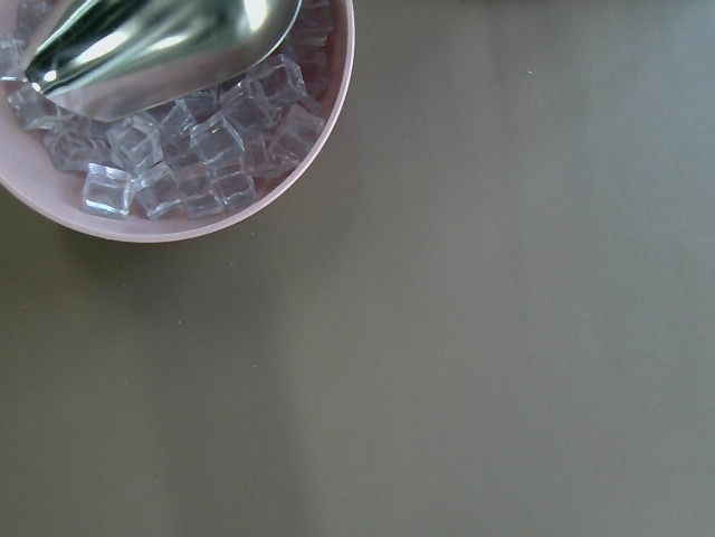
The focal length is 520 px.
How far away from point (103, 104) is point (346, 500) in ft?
0.922

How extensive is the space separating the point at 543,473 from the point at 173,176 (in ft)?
0.992

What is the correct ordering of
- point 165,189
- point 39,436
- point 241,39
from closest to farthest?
point 241,39, point 165,189, point 39,436

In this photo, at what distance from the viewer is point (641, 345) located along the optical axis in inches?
13.70

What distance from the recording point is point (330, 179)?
0.343 m

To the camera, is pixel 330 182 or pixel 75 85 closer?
pixel 75 85

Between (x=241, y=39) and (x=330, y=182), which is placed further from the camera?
(x=330, y=182)

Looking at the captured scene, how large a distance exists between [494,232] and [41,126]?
275 millimetres

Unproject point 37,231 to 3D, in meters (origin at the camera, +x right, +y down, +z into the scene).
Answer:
(-0.212, -0.024, 0.341)

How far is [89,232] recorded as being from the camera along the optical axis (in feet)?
0.807

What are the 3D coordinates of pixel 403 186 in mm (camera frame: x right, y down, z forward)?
(30, -54, 344)

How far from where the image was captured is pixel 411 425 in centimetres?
34.6

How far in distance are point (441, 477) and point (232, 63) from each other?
0.931ft

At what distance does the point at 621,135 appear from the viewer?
0.346 meters

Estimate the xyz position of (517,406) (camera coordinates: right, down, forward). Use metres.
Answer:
(0.107, 0.094, 0.347)

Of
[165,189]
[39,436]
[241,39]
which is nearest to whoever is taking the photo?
[241,39]

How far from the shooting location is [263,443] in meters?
0.345

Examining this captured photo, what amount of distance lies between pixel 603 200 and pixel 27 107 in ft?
1.149

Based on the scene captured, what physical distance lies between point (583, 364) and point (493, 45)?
8.72 inches

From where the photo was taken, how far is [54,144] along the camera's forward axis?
0.922 feet

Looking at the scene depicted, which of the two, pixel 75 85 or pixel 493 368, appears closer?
pixel 75 85

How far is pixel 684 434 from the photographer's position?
34.9 centimetres

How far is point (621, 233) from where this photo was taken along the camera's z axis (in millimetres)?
347
